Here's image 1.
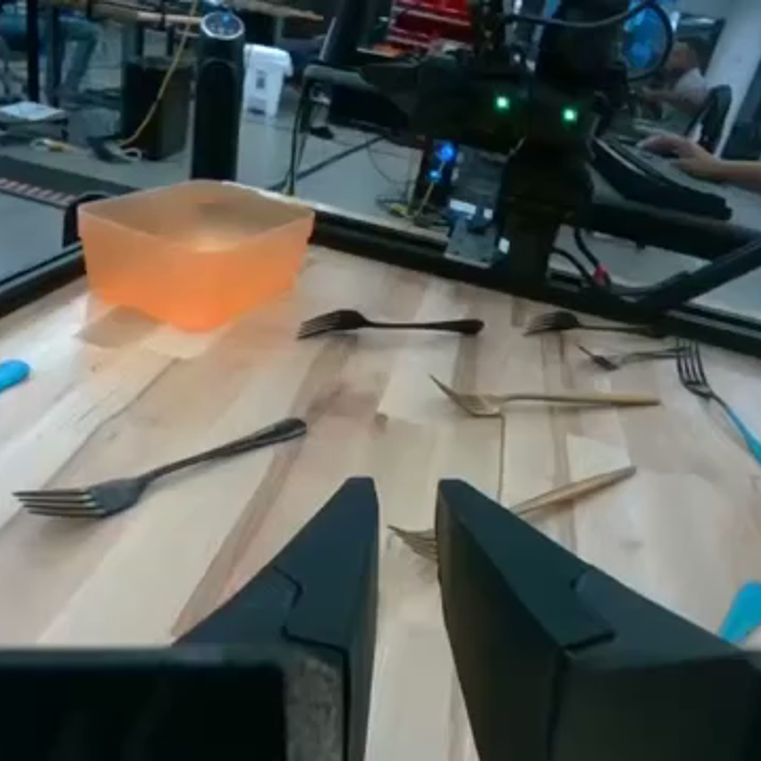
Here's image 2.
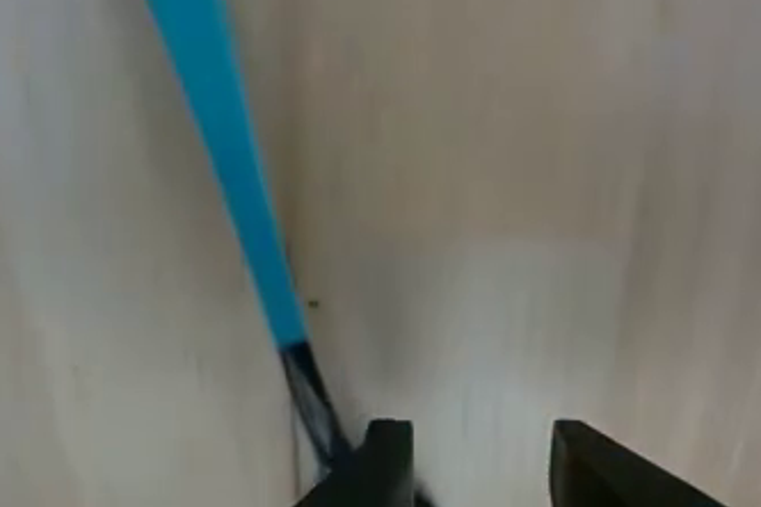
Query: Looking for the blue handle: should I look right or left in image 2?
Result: Left
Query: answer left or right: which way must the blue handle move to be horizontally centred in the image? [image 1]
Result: Right
